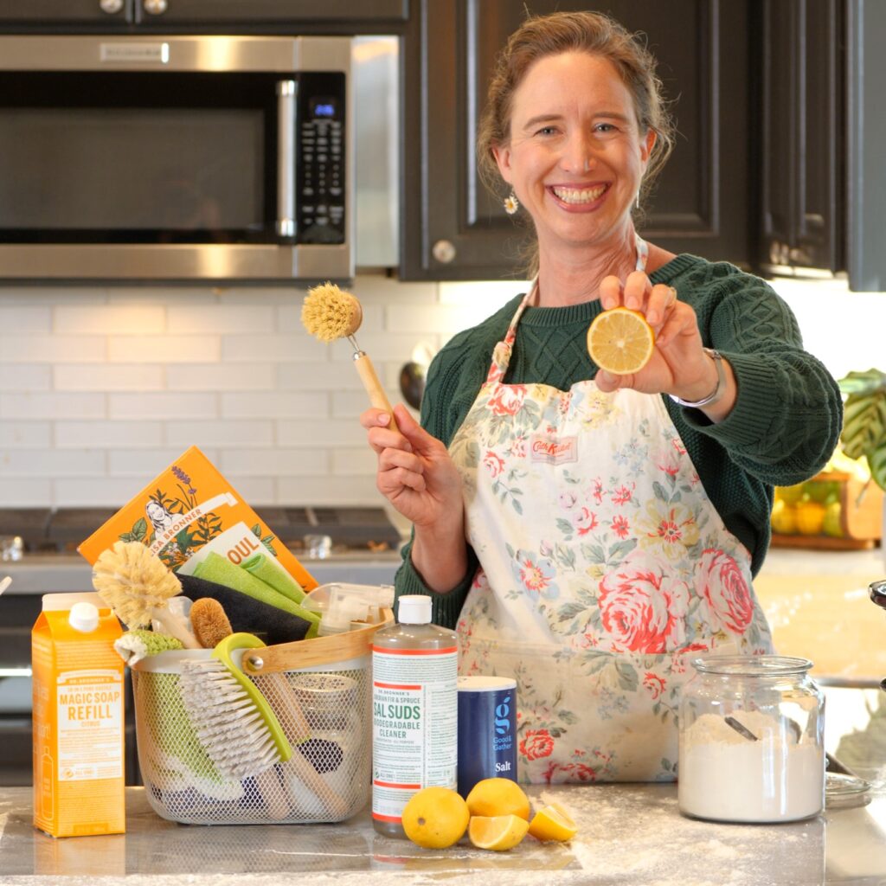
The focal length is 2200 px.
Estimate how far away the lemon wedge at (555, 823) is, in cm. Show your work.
Edge pixels: (528, 829), (576, 829)
Actual span across the line of sight ≈ 4.7 cm
Span in pixels = 576 - 528 = 48 px
Depth = focal length * actual span / span in pixels = 2200 * 4.7 / 48 = 215.4 cm
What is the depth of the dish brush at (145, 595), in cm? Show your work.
Edge pixels: (105, 549), (194, 648)
Actual span across the line of sight ≈ 12.9 cm
Span in pixels = sqrt((194 - 105)^2 + (648 - 549)^2) = 133 px
Depth = focal length * actual span / span in pixels = 2200 * 12.9 / 133 = 213.4 cm
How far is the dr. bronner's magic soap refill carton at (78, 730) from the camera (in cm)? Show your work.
Edge pixels: (77, 593), (80, 836)
Actual span across the line of sight ≈ 23.7 cm
Span in pixels = sqrt((80 - 77)^2 + (836 - 593)^2) = 243 px
Depth = focal length * actual span / span in pixels = 2200 * 23.7 / 243 = 214.6 cm
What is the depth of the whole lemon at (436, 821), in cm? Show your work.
Edge pixels: (401, 817), (470, 817)
Actual span across the line of sight ≈ 6.6 cm
Span in pixels = 470 - 401 = 69 px
Depth = focal length * actual span / span in pixels = 2200 * 6.6 / 69 = 210.4 cm
